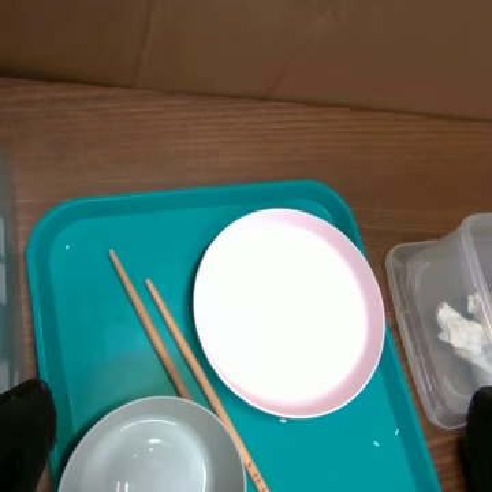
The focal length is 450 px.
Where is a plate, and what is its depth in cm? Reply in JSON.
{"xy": [287, 302], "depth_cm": 41.1}
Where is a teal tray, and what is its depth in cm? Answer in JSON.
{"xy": [354, 450], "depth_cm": 39.1}
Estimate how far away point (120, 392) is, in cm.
33.6
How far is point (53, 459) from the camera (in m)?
0.30
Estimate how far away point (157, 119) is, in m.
0.43
